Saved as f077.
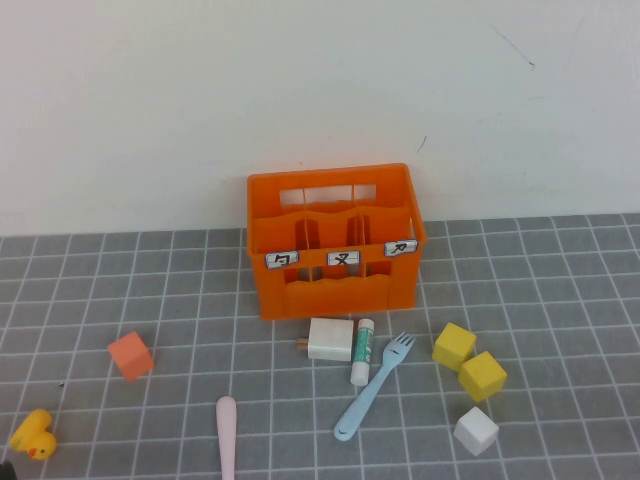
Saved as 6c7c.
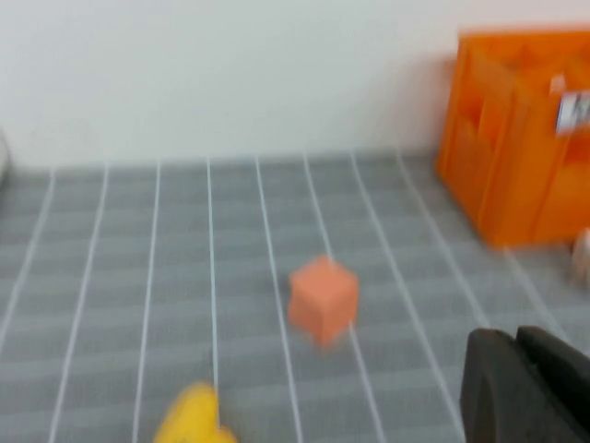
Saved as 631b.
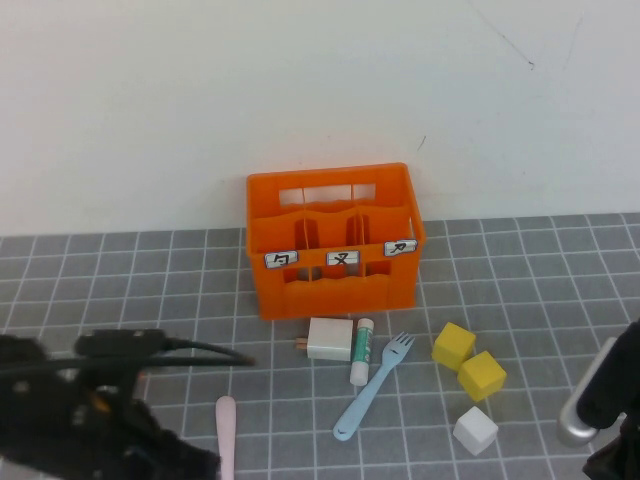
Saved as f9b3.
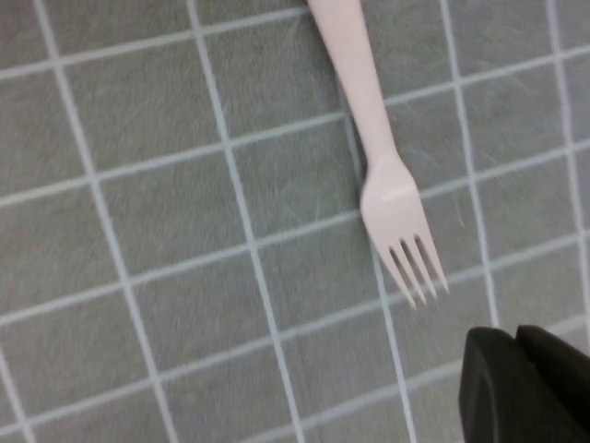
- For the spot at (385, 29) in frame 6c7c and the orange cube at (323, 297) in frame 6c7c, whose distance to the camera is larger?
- The spot at (385, 29) in frame 6c7c, by depth.
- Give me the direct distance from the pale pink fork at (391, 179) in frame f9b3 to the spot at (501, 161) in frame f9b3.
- Straight line: 5.7 centimeters.
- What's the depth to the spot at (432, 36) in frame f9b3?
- 23.1 centimeters or so.
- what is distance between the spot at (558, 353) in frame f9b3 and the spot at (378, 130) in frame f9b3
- Around 13.4 centimeters.
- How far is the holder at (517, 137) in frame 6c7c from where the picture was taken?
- 42.2 centimeters.
